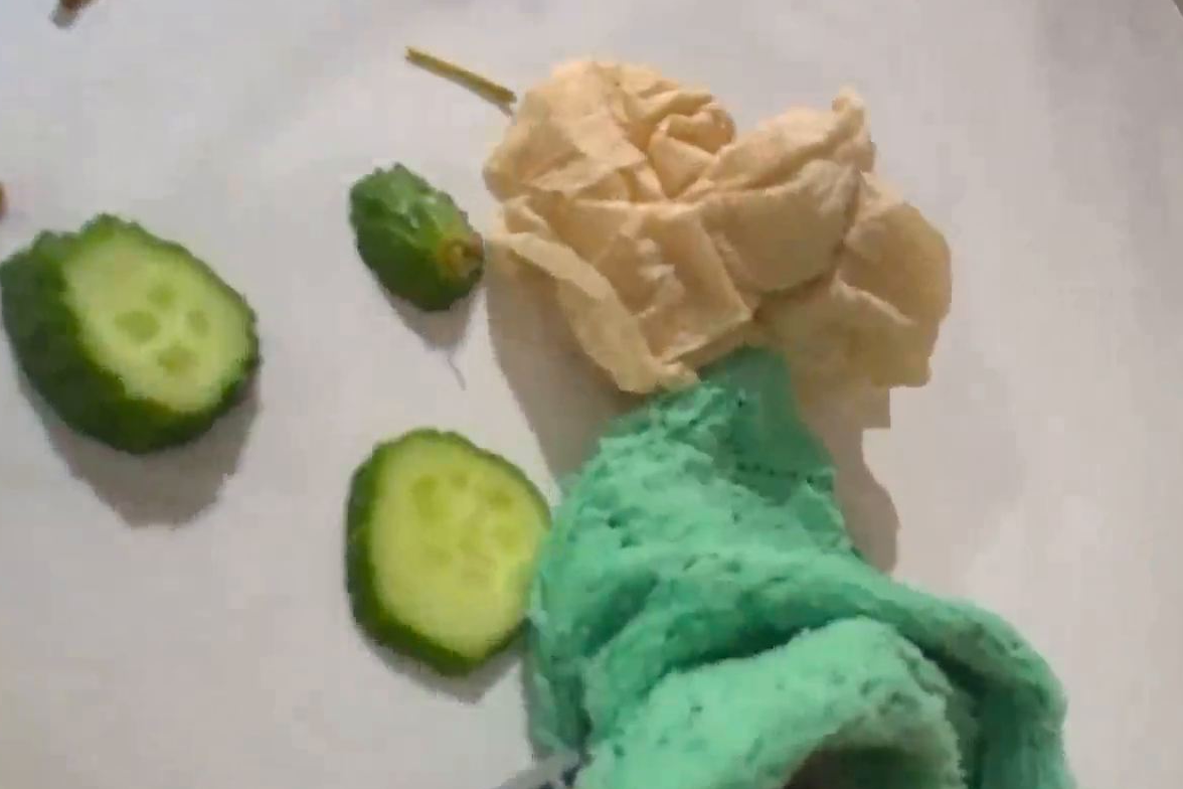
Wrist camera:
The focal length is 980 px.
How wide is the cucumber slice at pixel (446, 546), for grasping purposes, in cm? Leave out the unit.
2.5

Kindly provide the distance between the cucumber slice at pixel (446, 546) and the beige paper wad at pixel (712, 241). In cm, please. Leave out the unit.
5.8

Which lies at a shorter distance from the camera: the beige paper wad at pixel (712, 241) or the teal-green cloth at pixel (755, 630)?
teal-green cloth

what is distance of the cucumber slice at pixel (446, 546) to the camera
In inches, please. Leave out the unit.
4.7

